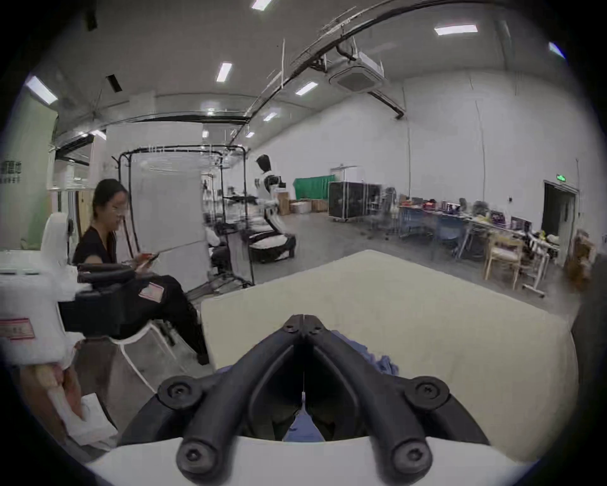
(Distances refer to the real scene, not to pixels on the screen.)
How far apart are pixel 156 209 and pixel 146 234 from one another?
0.24 meters

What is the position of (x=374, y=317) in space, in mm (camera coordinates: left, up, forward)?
(-320, -333, 726)

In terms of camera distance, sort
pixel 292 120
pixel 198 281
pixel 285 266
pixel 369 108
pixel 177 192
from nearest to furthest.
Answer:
pixel 177 192
pixel 198 281
pixel 285 266
pixel 369 108
pixel 292 120

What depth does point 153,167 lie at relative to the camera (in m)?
1.10

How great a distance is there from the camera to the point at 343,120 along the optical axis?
6872mm

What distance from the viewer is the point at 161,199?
124.0 centimetres

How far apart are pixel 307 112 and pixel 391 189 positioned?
7.33 meters

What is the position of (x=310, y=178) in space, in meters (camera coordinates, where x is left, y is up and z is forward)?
(-0.383, 3.423, 9.090)

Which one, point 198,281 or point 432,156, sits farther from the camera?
point 432,156

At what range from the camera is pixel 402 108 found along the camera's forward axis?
176.27 inches

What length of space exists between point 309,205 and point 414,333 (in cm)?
764.8

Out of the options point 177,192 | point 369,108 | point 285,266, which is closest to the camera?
point 177,192

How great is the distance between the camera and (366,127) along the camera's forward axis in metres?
6.06

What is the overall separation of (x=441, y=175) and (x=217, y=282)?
6.31 m

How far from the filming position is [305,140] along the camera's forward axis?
9.23m

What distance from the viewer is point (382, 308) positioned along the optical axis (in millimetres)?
787

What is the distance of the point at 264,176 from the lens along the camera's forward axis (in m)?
2.32

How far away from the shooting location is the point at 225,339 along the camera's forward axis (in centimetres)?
61.1

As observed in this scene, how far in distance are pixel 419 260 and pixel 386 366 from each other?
2.69 meters

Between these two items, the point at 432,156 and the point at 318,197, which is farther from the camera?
the point at 318,197

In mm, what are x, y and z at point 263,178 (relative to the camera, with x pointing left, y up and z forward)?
(539, 886, 2318)

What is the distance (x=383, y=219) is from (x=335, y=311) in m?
3.36

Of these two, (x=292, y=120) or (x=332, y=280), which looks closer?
(x=332, y=280)
